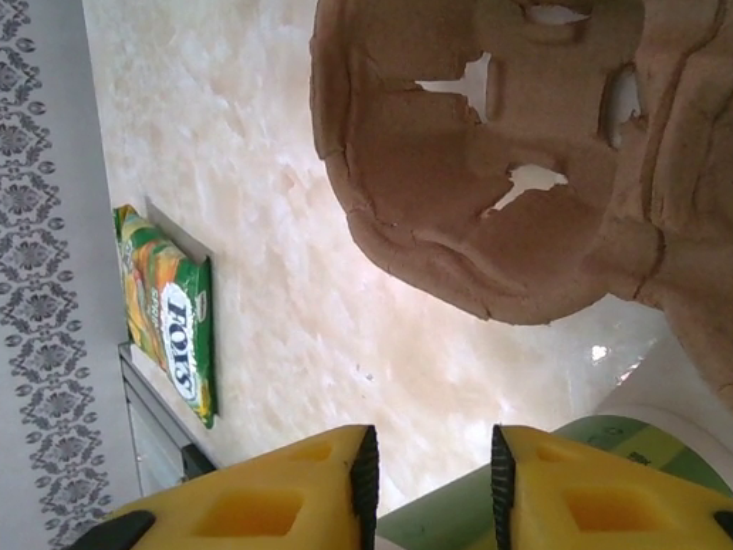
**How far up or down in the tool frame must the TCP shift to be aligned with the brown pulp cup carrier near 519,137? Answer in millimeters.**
Move 26 mm up.

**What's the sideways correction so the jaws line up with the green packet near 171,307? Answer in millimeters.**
Best guess: 187 mm to the left.

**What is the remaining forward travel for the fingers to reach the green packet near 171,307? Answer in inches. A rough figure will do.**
The green packet near 171,307 is 11 in ahead.

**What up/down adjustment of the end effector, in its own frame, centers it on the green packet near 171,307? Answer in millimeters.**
Shift 143 mm down.

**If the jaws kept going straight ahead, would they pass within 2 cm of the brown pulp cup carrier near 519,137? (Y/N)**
N.

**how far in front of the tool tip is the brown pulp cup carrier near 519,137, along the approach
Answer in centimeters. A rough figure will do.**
About 10 cm, forward only.

